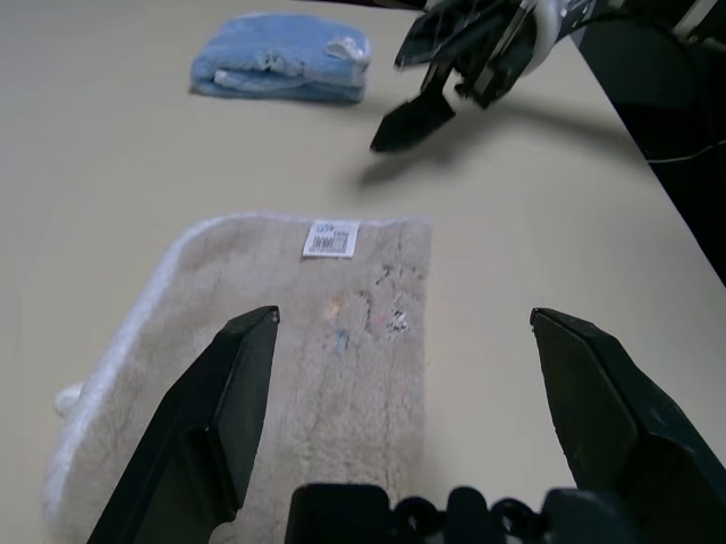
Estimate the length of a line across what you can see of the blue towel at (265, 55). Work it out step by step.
Real size ≈ 15.8 cm
Endpoints: (200, 53), (368, 60)
Apparent size = √((368 − 200)² + (60 − 53)²) = 168 px
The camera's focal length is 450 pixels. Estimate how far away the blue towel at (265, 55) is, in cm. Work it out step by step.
Depth = focal length × real size ÷ apparent size = 450 × 15.8 ÷ 168 = 42.3 cm
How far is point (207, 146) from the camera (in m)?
0.368
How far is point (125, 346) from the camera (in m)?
0.227
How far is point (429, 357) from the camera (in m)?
0.233
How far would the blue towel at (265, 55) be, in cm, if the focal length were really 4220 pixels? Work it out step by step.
Depth = focal length × real size ÷ apparent size = 4220 × 15.8 ÷ 168 = 396.9 cm
